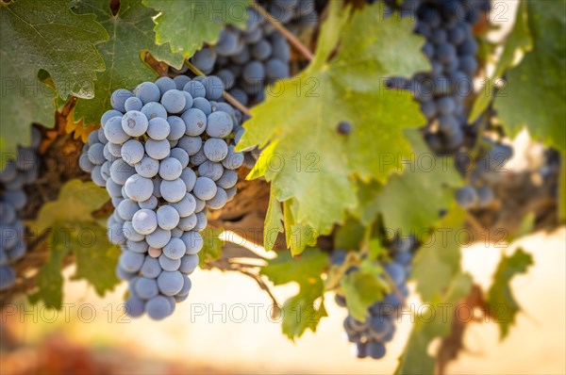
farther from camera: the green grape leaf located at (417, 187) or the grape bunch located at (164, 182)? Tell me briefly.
The green grape leaf.

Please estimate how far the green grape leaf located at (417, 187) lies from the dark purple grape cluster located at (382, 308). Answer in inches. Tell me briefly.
Roughly 4.2 in.

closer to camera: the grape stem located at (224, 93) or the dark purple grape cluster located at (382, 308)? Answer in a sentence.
The closer one is the grape stem.

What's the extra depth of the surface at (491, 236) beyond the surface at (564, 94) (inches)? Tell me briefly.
Something like 10.0 in.

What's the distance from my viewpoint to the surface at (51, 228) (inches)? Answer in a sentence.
The camera is 29.6 in from the surface at (51, 228).

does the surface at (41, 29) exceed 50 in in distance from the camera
No

